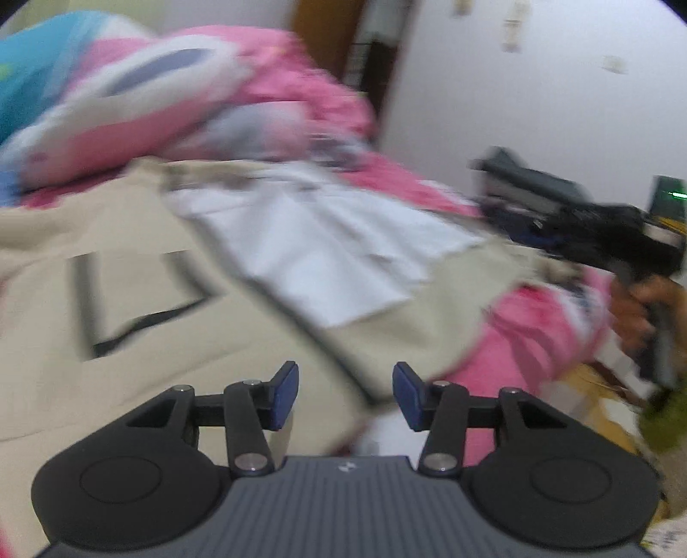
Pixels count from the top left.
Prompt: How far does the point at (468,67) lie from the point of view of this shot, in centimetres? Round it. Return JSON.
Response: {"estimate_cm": 139}

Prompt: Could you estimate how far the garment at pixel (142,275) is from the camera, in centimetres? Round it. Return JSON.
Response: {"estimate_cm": 25}

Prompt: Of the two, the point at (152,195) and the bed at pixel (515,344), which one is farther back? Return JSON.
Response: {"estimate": "point at (152,195)"}

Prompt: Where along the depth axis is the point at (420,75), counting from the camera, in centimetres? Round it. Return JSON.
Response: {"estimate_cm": 165}

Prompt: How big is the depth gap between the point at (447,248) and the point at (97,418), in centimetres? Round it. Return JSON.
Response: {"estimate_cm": 26}

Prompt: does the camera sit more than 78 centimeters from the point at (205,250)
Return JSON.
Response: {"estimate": false}

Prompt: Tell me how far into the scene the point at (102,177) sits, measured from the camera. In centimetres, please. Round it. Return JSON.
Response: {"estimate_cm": 44}

